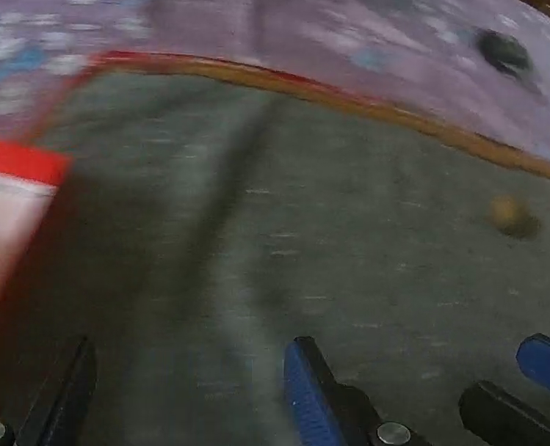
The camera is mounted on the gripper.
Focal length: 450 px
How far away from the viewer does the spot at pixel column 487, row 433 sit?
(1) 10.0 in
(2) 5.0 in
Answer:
(2)
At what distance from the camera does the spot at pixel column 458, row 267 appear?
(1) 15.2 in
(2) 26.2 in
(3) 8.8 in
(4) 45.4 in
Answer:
(3)
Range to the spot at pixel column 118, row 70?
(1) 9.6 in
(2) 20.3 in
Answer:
(1)
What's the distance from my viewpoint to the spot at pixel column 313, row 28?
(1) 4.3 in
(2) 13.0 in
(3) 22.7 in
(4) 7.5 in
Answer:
(2)
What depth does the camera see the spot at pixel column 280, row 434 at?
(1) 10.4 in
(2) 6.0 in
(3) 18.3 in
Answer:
(2)
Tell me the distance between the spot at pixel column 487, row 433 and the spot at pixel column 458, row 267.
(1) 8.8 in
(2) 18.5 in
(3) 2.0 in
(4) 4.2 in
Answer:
(4)
